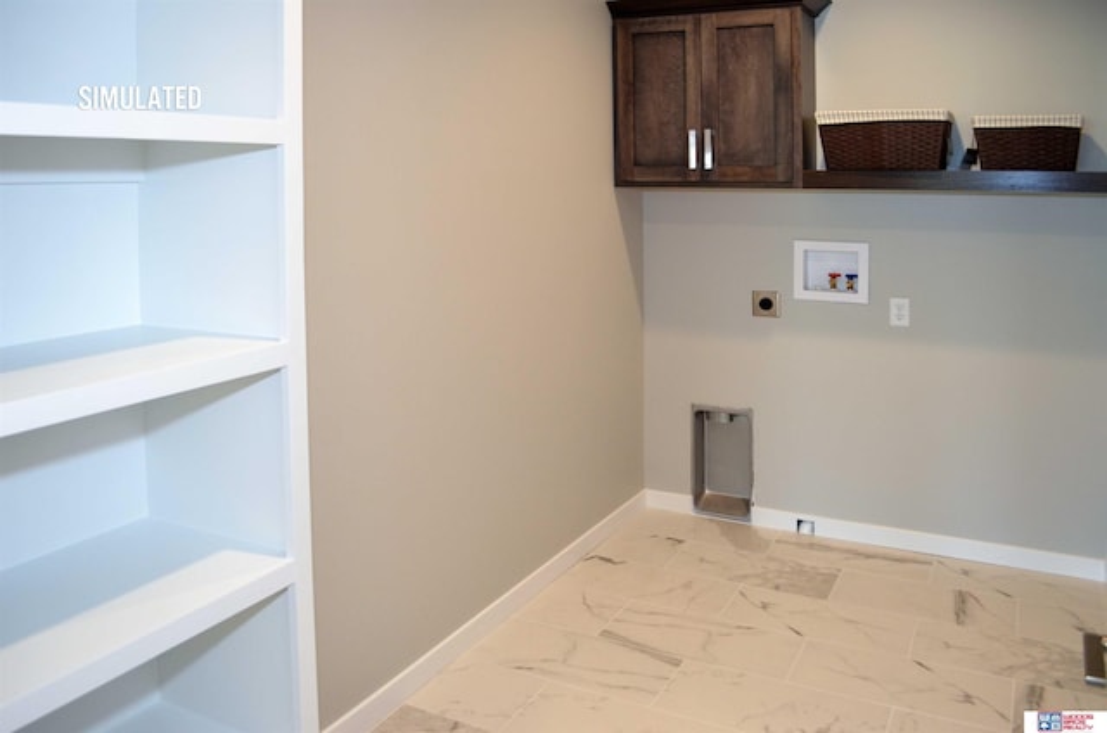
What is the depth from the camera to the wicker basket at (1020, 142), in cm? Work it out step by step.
Opposite edges: (973, 141), (1080, 141)
Actual span across the line of sight: about 33.4 cm
Span in pixels = 1080 - 973 = 107 px
Focal length: about 1080 px
Distance from the camera = focal length * actual span / span in pixels = 1080 * 33.4 / 107 = 337.1 cm
